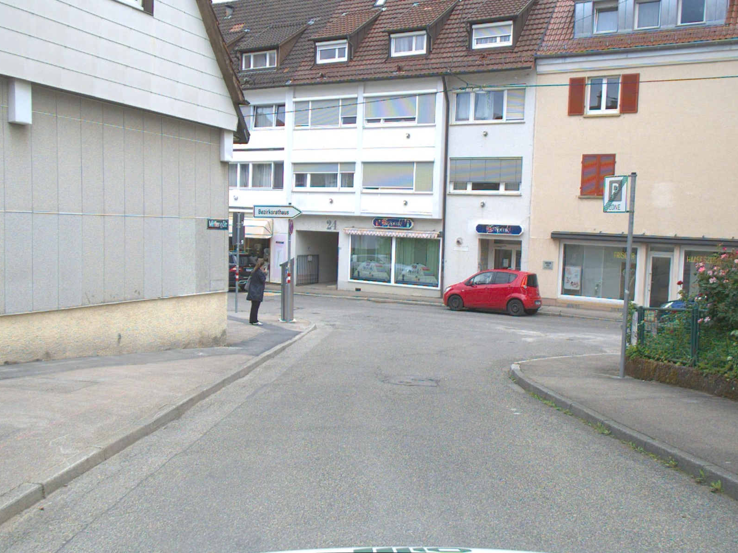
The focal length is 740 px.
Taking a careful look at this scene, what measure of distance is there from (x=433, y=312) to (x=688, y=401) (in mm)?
18019

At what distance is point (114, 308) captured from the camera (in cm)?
1118

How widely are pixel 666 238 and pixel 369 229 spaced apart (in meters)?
12.9

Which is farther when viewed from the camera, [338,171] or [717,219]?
[338,171]

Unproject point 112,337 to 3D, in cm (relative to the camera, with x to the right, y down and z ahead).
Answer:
(-383, 87, 1116)

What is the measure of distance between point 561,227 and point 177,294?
789 inches

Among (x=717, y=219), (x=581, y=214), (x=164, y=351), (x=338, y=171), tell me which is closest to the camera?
(x=164, y=351)

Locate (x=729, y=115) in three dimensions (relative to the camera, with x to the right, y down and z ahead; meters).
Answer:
(12.58, -5.35, 25.86)

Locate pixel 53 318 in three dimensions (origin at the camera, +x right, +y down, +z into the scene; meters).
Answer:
(-4.30, 0.54, 10.19)

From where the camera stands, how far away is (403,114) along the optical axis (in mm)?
32345

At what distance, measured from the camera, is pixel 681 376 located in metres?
10.7

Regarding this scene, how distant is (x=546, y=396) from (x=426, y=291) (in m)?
22.2

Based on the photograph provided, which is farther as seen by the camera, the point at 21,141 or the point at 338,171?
the point at 338,171

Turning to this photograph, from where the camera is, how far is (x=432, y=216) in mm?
31844

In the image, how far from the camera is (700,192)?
2646 centimetres

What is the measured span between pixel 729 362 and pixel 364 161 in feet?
82.0

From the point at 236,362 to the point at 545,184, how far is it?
66.8 feet

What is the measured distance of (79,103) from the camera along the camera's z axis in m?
10.4

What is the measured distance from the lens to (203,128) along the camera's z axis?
12827mm

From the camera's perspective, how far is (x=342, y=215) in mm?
34284

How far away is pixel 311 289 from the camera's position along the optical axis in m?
35.8

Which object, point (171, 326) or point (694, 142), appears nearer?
point (171, 326)

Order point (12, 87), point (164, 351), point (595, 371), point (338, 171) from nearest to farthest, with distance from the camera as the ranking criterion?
1. point (12, 87)
2. point (164, 351)
3. point (595, 371)
4. point (338, 171)
